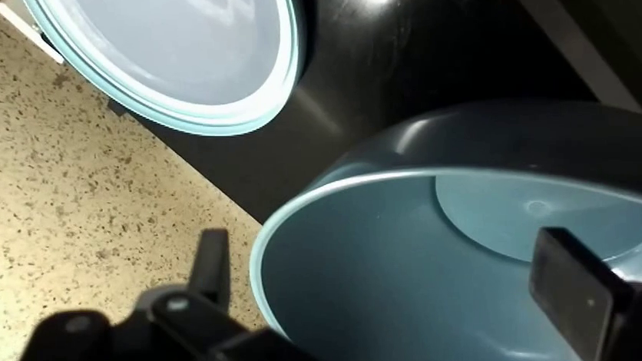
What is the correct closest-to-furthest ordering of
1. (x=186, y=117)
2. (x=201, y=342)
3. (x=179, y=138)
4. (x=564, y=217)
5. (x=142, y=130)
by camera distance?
(x=201, y=342)
(x=564, y=217)
(x=186, y=117)
(x=179, y=138)
(x=142, y=130)

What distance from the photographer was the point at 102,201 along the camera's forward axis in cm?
48.3

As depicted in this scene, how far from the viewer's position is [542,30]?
30.0 cm

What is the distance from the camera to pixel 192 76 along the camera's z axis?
16.13 inches

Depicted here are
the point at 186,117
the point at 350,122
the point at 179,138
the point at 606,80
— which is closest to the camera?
the point at 606,80

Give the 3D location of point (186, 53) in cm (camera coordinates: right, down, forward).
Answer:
(-9.5, -9.0, 39.6)

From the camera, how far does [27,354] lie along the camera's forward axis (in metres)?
0.09

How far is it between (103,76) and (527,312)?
35.5cm

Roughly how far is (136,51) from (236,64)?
0.282 ft

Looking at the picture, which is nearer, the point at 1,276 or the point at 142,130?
the point at 1,276

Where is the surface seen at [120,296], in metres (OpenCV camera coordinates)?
(-0.173, 0.100, 0.472)

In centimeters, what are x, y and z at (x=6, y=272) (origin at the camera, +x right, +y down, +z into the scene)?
(-24.4, 7.1, 41.8)

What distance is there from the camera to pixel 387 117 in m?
0.38

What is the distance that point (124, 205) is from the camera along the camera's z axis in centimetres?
49.5

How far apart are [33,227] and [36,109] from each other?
0.10 m

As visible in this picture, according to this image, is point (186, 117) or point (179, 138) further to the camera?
point (179, 138)

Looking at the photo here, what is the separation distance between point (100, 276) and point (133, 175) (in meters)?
0.10

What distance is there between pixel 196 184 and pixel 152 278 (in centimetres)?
10.5

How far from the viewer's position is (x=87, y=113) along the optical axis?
0.50 metres

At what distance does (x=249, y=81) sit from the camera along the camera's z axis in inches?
15.30

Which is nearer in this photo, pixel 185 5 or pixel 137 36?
pixel 185 5

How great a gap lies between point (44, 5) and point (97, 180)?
15.3 centimetres

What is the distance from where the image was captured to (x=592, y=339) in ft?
0.44
